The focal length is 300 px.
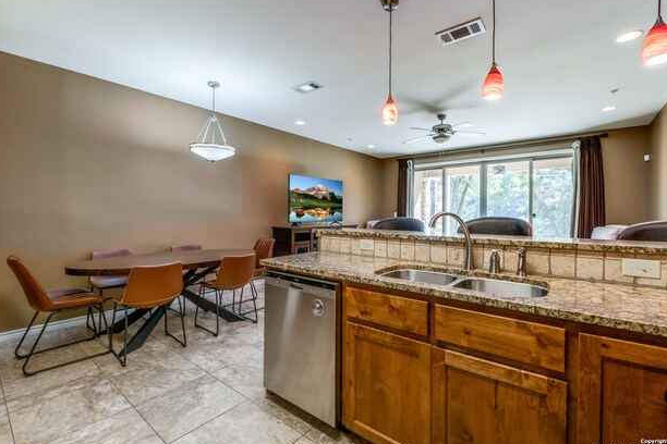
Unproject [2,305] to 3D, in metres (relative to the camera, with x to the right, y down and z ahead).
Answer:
(-3.10, 0.78, 2.83)

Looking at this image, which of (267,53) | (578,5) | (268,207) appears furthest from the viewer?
(268,207)

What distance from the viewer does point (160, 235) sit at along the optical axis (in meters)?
3.83

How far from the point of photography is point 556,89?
3422 mm

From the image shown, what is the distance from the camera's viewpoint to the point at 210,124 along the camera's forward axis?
14.0 feet

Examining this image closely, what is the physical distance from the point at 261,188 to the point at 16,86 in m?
2.86

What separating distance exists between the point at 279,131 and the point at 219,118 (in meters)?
1.12

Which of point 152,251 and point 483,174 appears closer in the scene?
point 152,251

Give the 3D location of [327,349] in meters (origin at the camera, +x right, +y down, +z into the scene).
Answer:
(-0.03, 0.68, 1.58)

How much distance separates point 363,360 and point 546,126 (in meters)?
5.38

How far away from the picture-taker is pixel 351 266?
1.74 meters

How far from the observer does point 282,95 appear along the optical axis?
12.0 feet

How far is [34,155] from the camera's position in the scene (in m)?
2.95

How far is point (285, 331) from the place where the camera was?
1.77 m

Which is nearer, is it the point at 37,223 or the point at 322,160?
the point at 37,223

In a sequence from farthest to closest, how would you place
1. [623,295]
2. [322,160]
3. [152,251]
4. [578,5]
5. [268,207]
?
[322,160]
[268,207]
[152,251]
[578,5]
[623,295]

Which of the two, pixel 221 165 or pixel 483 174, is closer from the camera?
pixel 221 165

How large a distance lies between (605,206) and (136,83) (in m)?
7.26

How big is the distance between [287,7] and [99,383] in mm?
2977

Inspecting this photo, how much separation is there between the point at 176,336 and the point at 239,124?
10.2ft

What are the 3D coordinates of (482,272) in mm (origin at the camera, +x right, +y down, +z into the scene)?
(782, 265, 1546)

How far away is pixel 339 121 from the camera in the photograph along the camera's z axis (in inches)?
186

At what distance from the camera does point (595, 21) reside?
2.18 m
